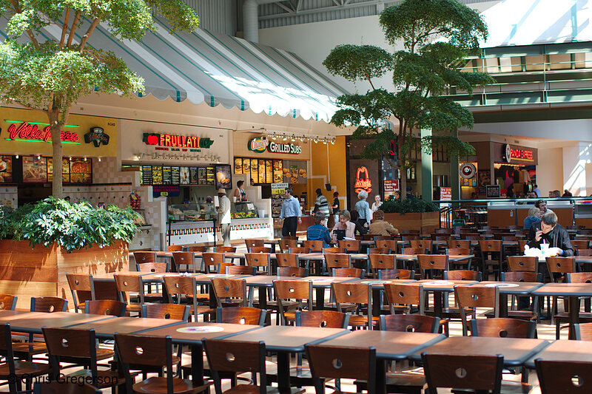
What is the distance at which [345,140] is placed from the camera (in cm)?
2380

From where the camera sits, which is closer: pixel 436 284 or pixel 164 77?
pixel 436 284

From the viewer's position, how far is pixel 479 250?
36.0 feet

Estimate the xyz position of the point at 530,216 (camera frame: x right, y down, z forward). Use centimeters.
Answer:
(375, 31, 1144)

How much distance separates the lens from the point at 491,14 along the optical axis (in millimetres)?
19062

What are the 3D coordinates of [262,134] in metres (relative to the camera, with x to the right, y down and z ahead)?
(-0.99, -1.85, 21.00)

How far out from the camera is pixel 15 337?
6008 mm

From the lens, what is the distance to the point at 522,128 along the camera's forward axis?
28.3 m

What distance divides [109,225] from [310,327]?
5080 millimetres

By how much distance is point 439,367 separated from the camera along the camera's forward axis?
10.7 ft

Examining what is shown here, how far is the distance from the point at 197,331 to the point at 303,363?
1.62 m

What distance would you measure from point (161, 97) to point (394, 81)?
16.4 ft

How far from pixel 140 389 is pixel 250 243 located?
6836 millimetres

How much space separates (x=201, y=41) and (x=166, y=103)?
6.13 feet

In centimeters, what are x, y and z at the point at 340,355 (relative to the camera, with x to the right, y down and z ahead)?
(22, 77, 346)

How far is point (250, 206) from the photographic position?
18578 millimetres

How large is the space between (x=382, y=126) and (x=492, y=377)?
1340 cm

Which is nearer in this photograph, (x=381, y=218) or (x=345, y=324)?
(x=345, y=324)

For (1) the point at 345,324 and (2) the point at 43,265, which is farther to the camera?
(2) the point at 43,265

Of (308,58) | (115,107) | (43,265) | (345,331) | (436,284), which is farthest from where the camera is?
(308,58)

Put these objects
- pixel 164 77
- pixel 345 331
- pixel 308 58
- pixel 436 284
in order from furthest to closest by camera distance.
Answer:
pixel 308 58
pixel 164 77
pixel 436 284
pixel 345 331

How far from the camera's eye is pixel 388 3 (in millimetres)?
23250

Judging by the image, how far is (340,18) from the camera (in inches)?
957
